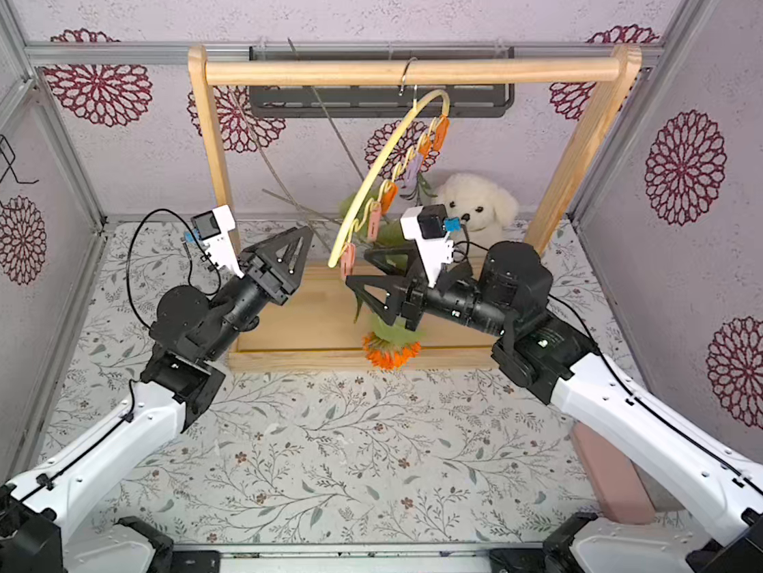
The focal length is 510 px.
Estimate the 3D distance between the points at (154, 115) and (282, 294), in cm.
63.5
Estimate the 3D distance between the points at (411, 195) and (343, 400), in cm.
40.0
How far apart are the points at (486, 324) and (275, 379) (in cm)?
49.1
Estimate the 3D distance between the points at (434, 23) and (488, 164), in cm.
37.4
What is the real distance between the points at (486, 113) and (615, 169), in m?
0.401
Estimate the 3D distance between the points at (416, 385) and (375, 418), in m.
0.104
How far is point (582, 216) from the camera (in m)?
1.255
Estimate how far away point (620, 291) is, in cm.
114.8
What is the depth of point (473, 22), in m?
0.924
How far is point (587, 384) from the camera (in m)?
0.507
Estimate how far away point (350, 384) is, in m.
0.958
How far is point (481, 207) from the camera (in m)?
1.006
